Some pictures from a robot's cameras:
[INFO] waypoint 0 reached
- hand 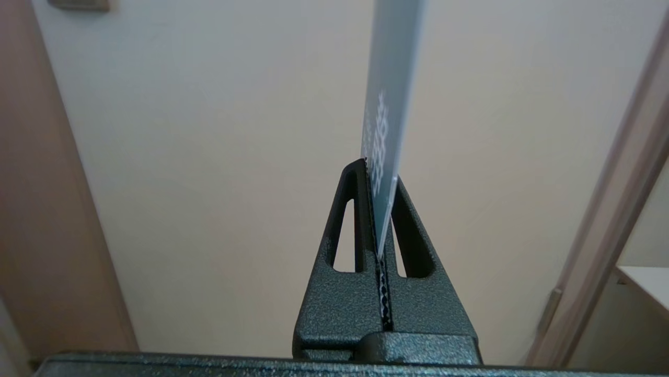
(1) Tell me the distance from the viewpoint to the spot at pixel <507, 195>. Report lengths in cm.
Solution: 59.5 centimeters.
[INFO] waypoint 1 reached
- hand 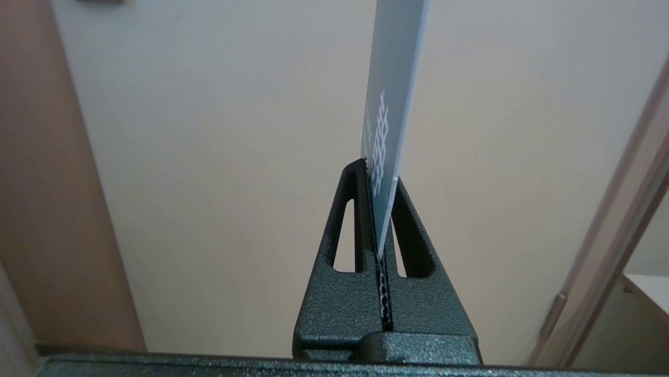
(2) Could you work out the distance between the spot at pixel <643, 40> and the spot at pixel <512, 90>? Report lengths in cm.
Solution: Around 18.5 centimeters, point to point.
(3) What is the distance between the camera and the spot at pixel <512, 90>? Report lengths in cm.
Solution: 51.3 centimeters, roughly.
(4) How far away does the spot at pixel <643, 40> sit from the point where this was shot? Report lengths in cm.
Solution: Roughly 47.9 centimeters.
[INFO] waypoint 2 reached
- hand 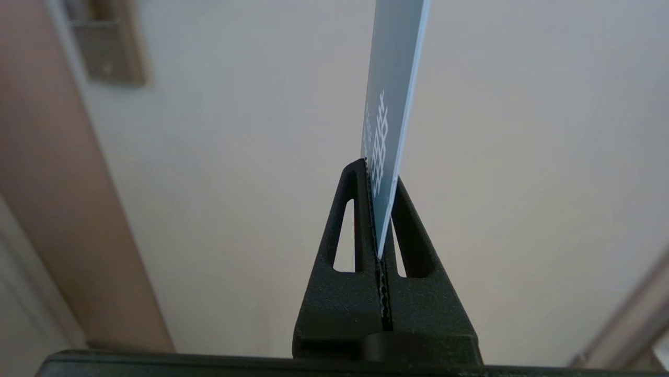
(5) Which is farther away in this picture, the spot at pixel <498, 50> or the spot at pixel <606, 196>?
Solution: That's the spot at pixel <606, 196>.
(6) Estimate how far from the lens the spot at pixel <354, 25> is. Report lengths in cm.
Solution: Maybe 38.5 centimeters.
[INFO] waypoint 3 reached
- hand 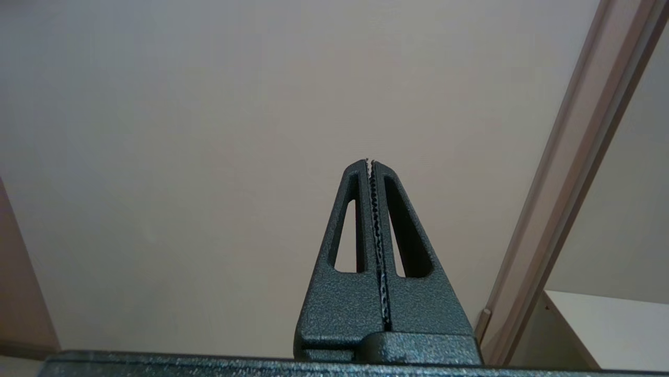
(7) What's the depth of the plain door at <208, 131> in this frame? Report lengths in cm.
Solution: 53.0 centimeters, roughly.
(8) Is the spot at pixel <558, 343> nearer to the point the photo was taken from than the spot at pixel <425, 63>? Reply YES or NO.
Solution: NO
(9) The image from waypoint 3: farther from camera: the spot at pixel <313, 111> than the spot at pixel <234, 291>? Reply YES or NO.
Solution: NO
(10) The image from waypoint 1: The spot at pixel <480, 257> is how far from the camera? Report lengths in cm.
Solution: Depth: 65.0 centimeters.
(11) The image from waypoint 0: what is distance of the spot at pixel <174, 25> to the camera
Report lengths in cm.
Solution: Roughly 47.5 centimeters.
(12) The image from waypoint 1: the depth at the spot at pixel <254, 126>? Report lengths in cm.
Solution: It's 54.4 centimeters away.
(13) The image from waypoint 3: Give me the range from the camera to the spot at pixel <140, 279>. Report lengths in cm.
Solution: Approximately 66.5 centimeters.
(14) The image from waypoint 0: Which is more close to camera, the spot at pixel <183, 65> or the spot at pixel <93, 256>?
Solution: The spot at pixel <183, 65> sits closer.
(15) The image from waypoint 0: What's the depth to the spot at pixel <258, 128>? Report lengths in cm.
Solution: The spot at pixel <258, 128> sits about 54.0 centimeters away.
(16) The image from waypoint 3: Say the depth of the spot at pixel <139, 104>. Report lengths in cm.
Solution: I'd say 51.8 centimeters.
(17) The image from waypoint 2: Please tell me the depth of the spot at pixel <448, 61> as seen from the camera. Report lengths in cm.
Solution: About 39.6 centimeters.
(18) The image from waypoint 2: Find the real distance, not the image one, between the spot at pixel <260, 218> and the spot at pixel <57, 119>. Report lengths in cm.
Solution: About 38.1 centimeters apart.
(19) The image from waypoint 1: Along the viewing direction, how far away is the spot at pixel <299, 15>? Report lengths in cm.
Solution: Somewhere near 47.3 centimeters.
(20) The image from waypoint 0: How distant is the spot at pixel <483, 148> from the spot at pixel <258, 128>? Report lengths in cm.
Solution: 37.1 centimeters
